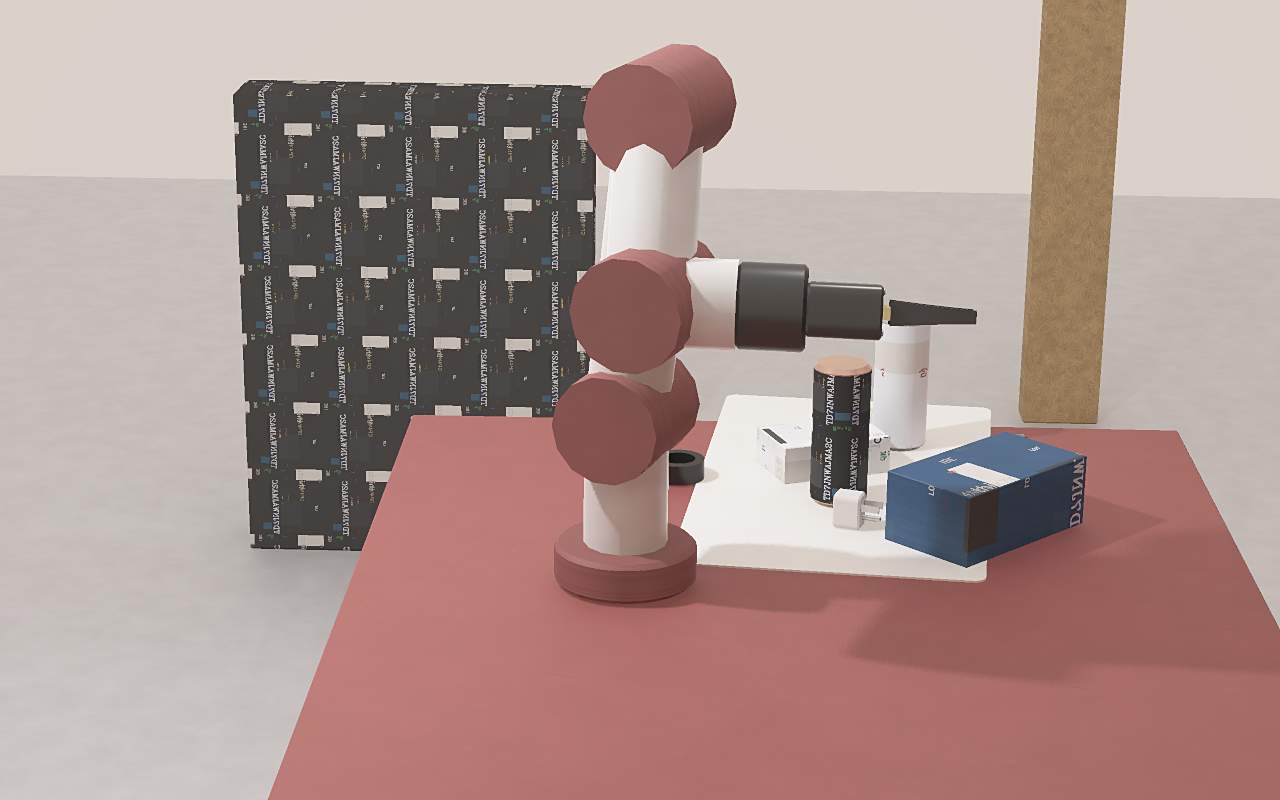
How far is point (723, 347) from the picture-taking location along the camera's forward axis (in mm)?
2016

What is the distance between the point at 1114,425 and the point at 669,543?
9.801ft

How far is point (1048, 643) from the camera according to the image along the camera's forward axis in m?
2.077

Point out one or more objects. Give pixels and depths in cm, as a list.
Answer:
- can (840, 427): 233.8 cm

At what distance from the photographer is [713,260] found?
6.614 feet

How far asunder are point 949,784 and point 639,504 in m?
0.422

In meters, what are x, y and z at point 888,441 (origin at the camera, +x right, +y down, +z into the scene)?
(0.238, 0.040, 2.452)

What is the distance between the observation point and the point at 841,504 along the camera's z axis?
230.6 cm

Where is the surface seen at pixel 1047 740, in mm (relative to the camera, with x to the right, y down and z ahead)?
(303, 253, 1905)

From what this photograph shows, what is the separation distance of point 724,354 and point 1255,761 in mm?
3607

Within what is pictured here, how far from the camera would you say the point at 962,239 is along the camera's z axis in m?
6.414

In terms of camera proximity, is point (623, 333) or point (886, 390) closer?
point (623, 333)

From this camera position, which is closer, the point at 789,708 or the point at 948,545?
the point at 789,708

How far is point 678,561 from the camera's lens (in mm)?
2149

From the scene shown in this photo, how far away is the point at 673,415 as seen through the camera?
6.975 ft

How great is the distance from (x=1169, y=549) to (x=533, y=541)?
1.858 ft

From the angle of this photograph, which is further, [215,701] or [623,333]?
[215,701]

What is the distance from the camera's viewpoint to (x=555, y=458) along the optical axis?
2496mm
